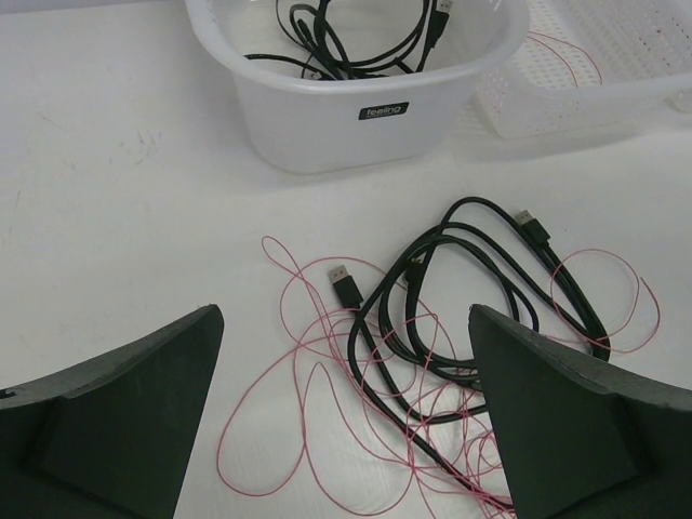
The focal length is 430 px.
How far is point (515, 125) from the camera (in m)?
0.463
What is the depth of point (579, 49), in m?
0.579
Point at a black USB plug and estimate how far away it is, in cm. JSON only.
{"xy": [344, 285], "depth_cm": 39.2}
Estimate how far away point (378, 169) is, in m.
0.461
